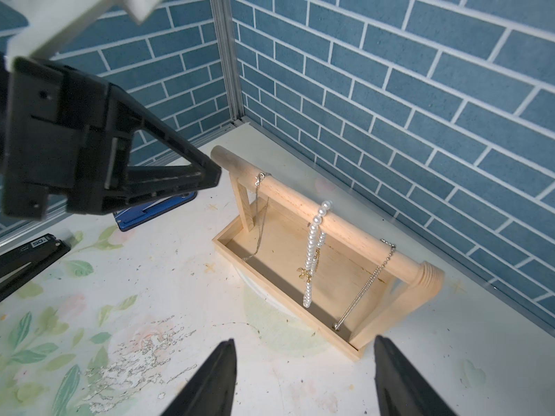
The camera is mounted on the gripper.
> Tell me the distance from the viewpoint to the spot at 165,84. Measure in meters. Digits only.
0.596
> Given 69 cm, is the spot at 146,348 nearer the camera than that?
yes
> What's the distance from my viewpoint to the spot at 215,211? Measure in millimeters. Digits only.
523
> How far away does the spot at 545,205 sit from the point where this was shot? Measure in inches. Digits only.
12.1
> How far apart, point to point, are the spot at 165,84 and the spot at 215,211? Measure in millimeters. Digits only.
322
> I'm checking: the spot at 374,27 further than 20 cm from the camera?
yes
